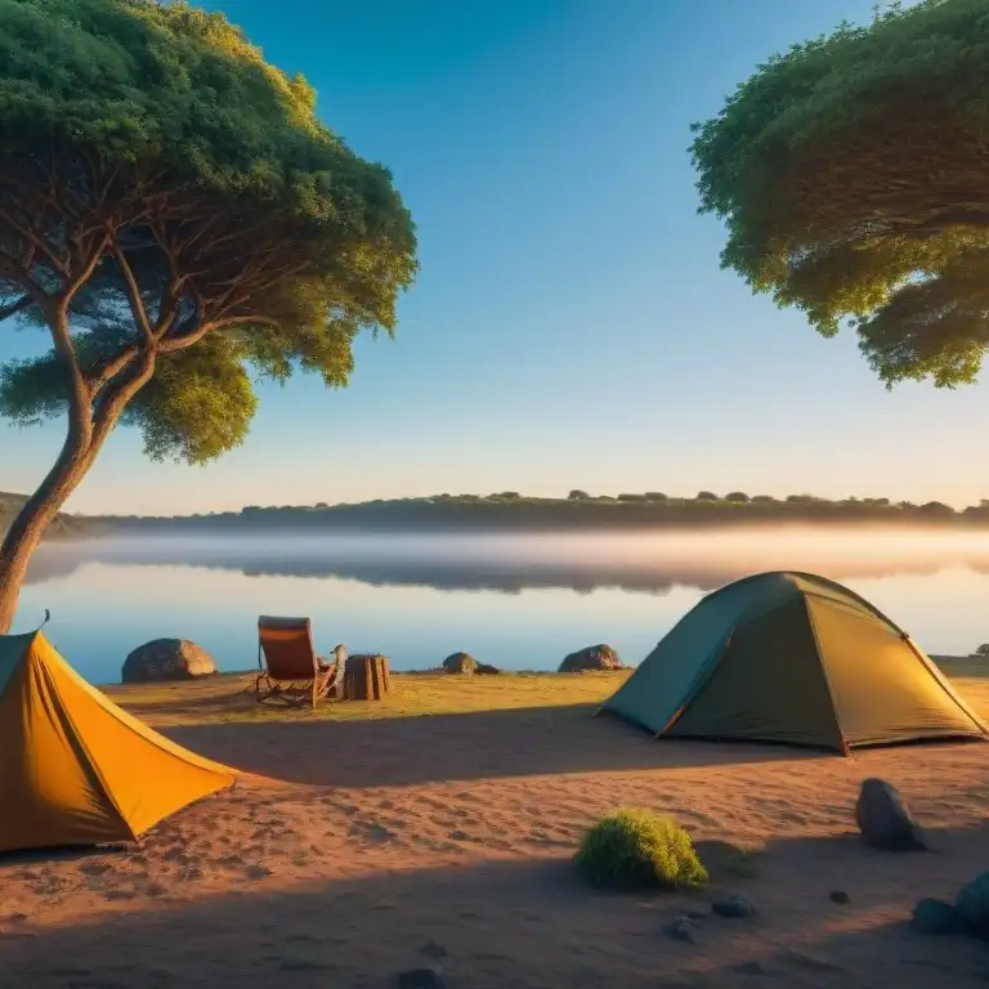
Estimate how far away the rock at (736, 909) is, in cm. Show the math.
Opposite edges: (711, 909), (755, 909)
Actual size ≈ 26.5 cm
Apparent size = 755 − 711 = 44 px
Focal length ≈ 880 px
Distance from the camera = focal length × actual size ÷ apparent size = 880 × 26.5 ÷ 44 = 530.0 cm
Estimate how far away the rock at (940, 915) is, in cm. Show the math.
Opposite edges: (910, 921), (962, 921)
Actual size ≈ 30.1 cm
Apparent size = 962 − 910 = 52 px
Distance from the camera = focal length × actual size ÷ apparent size = 880 × 30.1 ÷ 52 = 509.4 cm
